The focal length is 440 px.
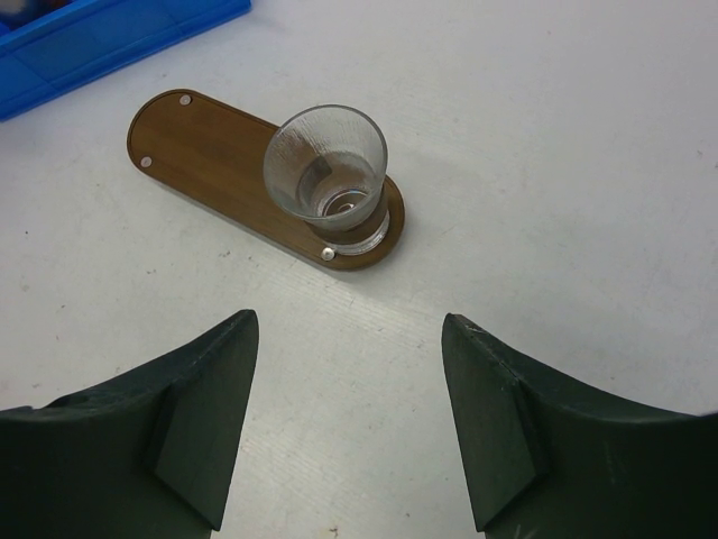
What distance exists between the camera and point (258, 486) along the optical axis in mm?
371

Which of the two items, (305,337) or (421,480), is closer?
(421,480)

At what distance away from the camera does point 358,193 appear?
389mm

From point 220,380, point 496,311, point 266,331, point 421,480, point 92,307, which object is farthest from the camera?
point 92,307

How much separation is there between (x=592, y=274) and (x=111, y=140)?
0.51 metres

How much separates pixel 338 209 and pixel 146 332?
221mm

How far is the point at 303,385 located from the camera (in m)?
0.39

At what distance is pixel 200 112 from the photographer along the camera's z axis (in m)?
0.45

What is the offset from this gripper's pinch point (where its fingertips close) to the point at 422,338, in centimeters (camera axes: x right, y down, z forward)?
(5.9, 4.2, 23.1)

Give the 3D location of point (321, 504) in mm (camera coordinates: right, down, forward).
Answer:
(-29, 194, 360)

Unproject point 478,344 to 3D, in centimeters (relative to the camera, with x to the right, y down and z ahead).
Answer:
(3.1, 1.9, 11.2)

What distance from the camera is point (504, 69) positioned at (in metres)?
0.43

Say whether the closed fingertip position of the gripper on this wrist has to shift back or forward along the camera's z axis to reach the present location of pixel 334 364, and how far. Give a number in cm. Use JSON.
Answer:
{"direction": "forward", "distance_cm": 23.8}

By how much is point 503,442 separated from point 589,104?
1.363ft

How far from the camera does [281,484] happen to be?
1.210ft

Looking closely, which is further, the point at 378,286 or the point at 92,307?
the point at 92,307

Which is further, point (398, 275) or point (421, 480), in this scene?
point (398, 275)

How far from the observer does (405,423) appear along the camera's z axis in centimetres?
36.5

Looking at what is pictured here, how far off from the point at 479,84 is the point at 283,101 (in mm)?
201

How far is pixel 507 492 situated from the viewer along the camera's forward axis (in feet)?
0.29

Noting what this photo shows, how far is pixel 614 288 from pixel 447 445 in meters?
0.19

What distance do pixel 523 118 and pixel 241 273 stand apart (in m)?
0.31

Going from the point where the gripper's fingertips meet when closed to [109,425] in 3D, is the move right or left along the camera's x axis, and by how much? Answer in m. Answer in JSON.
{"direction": "left", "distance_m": 0.032}

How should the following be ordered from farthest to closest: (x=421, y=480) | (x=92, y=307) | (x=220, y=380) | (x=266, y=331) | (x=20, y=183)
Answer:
(x=20, y=183) → (x=92, y=307) → (x=266, y=331) → (x=421, y=480) → (x=220, y=380)

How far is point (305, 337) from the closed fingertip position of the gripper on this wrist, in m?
0.26

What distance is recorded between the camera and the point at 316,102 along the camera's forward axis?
458 millimetres

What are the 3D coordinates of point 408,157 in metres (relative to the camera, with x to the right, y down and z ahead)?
(0.050, -0.106, 0.425)
